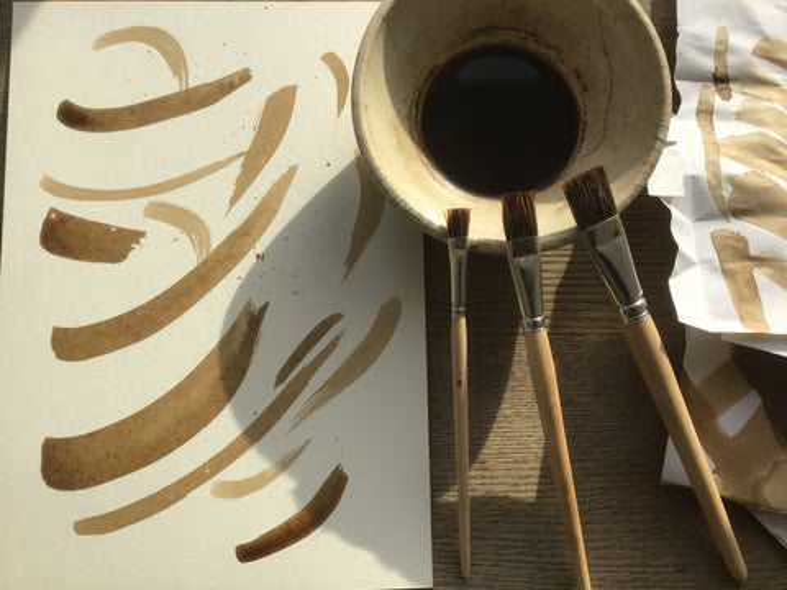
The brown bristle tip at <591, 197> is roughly 2cm across.
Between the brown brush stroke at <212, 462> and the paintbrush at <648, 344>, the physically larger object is the paintbrush.
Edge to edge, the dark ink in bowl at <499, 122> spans 7cm.
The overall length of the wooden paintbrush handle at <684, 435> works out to 13cm.
